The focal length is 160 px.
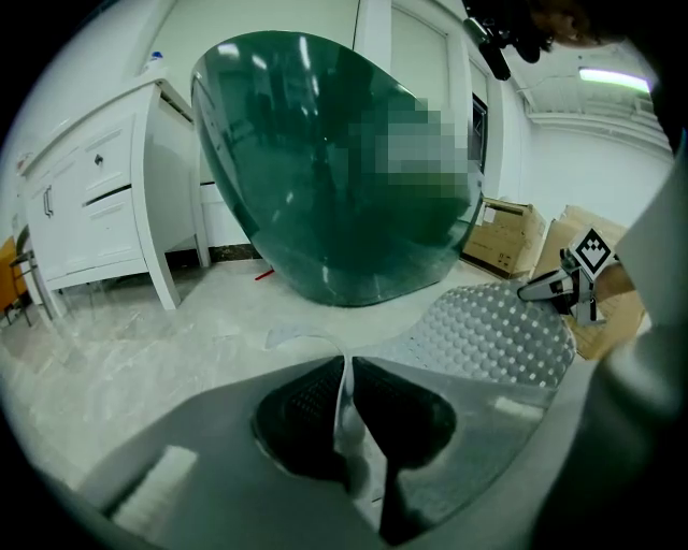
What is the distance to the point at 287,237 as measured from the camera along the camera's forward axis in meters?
0.349

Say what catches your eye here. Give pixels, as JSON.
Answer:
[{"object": "bathtub", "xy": [332, 173]}]

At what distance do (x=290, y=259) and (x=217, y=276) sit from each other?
526 millimetres

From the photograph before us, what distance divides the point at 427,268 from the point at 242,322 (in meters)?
0.633

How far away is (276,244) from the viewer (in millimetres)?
374

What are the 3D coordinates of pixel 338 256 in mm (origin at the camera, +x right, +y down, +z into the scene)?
(-16, -49, 373)

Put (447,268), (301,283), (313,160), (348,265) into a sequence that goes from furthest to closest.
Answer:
(447,268) → (301,283) → (348,265) → (313,160)

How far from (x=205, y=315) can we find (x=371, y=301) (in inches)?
21.46

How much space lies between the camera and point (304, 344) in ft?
1.258

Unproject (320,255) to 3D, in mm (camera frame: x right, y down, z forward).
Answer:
(-56, -52, 372)

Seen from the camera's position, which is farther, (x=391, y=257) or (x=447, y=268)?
(x=447, y=268)

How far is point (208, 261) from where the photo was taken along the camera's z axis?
743 mm

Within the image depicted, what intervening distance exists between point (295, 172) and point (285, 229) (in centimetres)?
12.6

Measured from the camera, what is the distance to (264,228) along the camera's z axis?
34.6cm

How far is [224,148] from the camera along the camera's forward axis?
217 millimetres

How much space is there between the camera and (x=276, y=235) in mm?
353

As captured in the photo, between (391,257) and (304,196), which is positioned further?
(391,257)

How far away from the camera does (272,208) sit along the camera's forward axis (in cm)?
30.2
